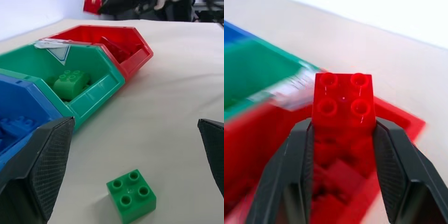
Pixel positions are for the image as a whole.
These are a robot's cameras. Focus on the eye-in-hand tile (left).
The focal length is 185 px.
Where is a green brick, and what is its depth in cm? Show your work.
Pixel: (131, 194)
Edge pixels: (122, 175), (141, 215)
Size in the image = sqrt((141 - 122)^2 + (215 - 175)^2) = 44 px
Real size ≈ 3.6 cm
Distance = focal length * real size / size in the image = 185 * 3.6 / 44 = 15.1 cm
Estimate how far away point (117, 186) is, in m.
0.155
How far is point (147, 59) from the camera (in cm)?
34.5
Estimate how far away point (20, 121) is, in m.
0.208
